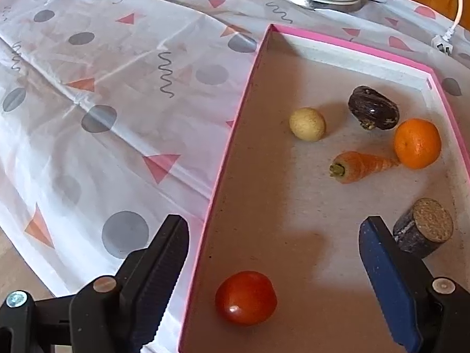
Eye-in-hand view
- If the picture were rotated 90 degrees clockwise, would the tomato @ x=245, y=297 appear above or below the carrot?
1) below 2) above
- 2) above
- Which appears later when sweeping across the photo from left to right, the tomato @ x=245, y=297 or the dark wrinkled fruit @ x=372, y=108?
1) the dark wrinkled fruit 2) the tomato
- 1) the dark wrinkled fruit
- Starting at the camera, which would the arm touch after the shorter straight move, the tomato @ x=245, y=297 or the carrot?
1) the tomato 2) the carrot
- 1) the tomato
